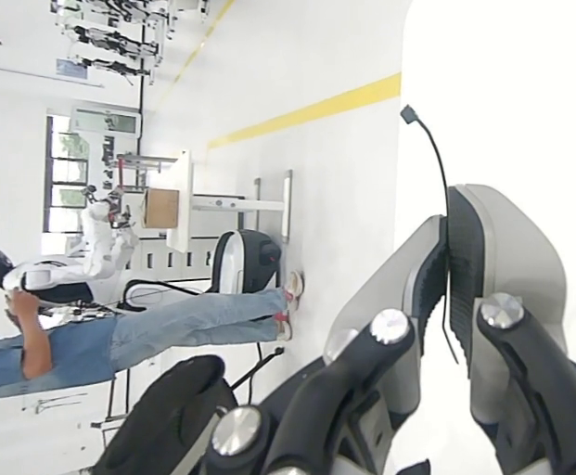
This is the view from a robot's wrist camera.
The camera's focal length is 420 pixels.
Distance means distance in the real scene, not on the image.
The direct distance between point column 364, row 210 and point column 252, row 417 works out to 74.8 in.
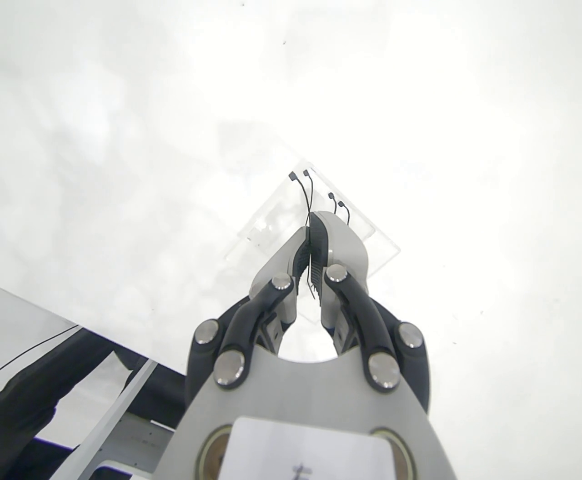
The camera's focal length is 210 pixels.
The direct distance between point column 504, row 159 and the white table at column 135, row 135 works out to 11.4 in.
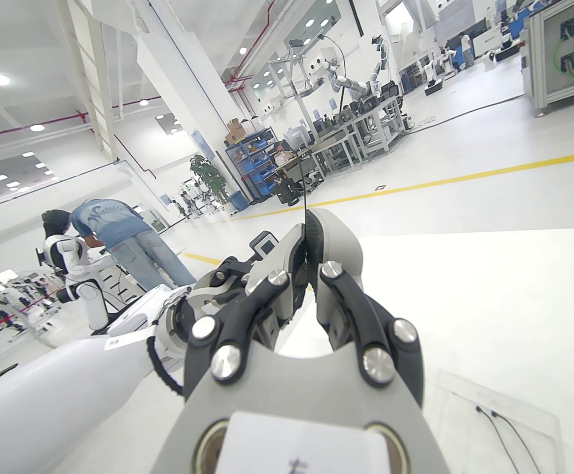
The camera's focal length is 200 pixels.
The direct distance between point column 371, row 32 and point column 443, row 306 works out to 244.2 in.
